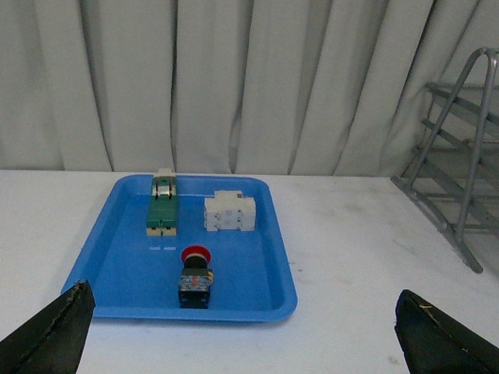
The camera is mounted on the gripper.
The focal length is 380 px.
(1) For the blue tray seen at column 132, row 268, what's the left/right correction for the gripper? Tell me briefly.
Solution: Maybe 10.4 cm left.
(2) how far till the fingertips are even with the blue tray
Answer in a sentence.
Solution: I'd say 31.7 cm.
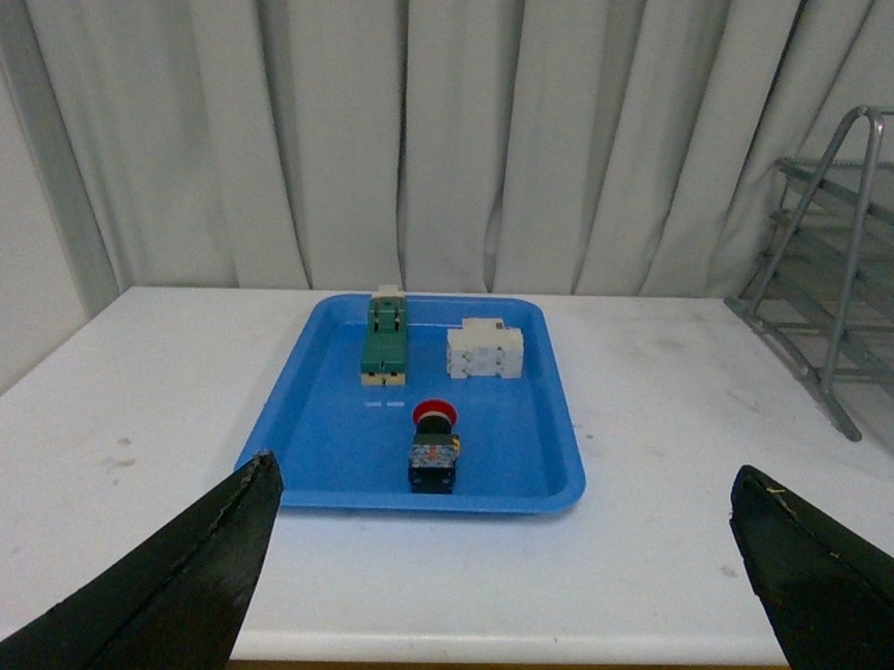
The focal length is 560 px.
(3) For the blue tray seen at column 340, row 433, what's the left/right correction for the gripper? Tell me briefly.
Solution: Maybe 10.4 cm left.
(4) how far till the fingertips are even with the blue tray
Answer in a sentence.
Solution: I'd say 31.7 cm.
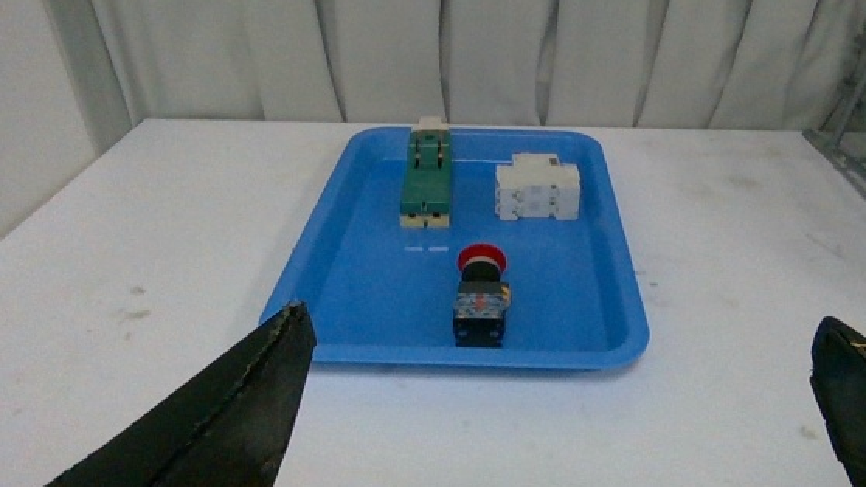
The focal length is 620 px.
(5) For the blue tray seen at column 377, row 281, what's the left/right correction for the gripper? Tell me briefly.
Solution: Maybe 10.4 cm left.
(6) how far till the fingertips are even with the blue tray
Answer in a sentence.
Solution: I'd say 31.7 cm.
